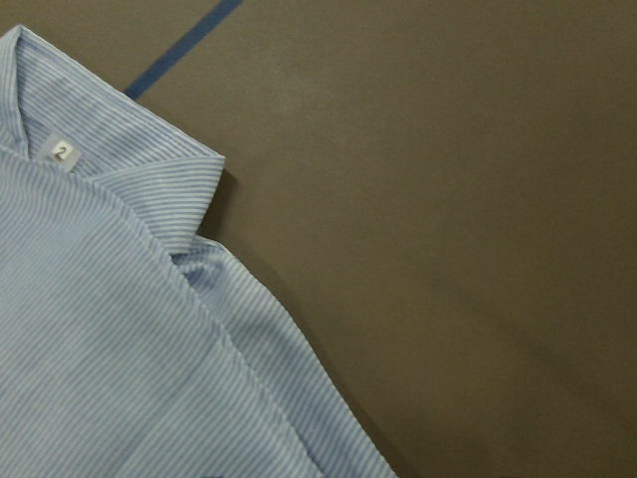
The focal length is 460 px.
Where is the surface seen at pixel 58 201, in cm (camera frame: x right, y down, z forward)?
(-12.3, -1.7, 21.6)

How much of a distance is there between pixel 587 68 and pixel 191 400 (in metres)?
0.208

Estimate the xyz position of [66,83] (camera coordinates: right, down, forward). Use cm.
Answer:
(-13.0, -7.9, 23.6)

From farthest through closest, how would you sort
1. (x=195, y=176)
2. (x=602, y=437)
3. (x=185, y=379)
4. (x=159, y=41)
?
(x=159, y=41) > (x=195, y=176) > (x=185, y=379) > (x=602, y=437)

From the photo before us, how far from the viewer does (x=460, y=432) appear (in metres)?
0.163

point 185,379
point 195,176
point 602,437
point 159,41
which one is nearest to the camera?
point 602,437

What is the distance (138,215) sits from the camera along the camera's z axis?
0.204 metres

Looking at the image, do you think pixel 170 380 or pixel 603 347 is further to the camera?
pixel 170 380

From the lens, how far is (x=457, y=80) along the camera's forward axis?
200 mm

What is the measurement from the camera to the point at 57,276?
202 millimetres

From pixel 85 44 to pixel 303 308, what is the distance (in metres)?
0.194

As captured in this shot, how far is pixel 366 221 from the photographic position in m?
0.191

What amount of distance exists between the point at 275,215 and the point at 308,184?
2.0 cm

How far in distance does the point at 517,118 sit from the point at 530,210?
40 mm

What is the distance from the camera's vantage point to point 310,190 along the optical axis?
0.200 metres

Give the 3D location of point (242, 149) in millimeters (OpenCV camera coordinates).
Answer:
(-36, -41, 213)

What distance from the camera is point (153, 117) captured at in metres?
0.223

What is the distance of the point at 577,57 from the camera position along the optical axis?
191 millimetres

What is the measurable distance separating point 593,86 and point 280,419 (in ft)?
0.590

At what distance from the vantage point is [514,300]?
17.1 centimetres

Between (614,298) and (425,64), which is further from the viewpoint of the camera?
(425,64)

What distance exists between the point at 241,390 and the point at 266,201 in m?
0.080

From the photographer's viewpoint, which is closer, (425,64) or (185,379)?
(185,379)
